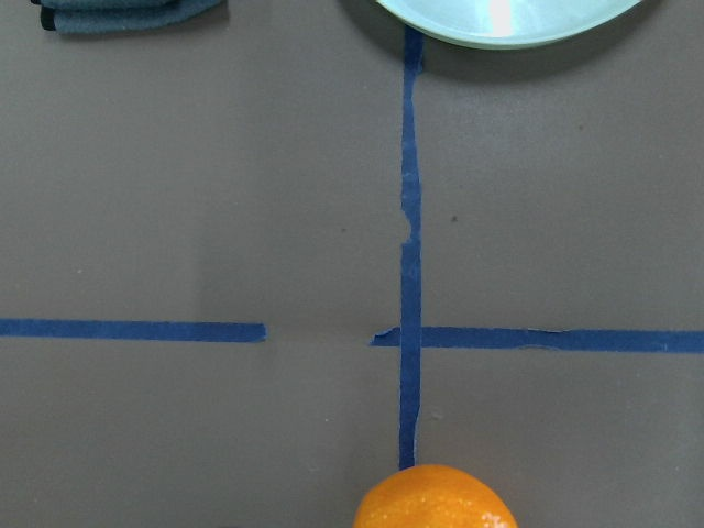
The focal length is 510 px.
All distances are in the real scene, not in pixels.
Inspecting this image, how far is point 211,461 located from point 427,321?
128 mm

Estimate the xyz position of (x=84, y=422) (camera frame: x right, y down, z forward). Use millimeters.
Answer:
(-141, 84, 266)

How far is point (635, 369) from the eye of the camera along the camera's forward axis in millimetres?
231

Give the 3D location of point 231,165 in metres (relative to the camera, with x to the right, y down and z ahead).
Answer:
(-0.065, -0.051, 0.270)

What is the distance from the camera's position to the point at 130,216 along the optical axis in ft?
0.903

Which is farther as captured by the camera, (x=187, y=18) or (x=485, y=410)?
(x=187, y=18)

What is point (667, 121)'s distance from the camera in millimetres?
241

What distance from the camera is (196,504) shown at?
0.253 metres

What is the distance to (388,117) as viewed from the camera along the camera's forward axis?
0.854ft

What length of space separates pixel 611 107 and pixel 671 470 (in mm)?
169

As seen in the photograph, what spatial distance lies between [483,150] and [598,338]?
0.343 feet

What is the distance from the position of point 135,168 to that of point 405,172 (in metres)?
0.147

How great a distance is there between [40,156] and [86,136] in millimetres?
30

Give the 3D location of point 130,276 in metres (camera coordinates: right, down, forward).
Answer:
(-0.119, 0.008, 0.271)

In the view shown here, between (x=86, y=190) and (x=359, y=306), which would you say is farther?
(x=86, y=190)

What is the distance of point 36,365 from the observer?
10.77 inches

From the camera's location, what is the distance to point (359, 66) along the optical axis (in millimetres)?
266

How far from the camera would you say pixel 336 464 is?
0.246 metres

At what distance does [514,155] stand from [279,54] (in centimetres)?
13.4

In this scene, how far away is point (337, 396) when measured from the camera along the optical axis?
249 mm

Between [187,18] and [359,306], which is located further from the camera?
[187,18]
